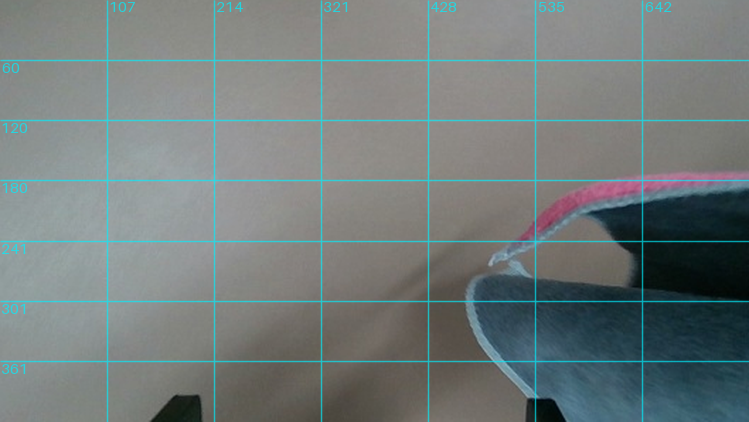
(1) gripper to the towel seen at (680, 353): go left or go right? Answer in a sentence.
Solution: I'd say right.
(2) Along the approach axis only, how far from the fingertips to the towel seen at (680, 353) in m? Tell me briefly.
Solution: The towel seen at (680, 353): 0.115 m.
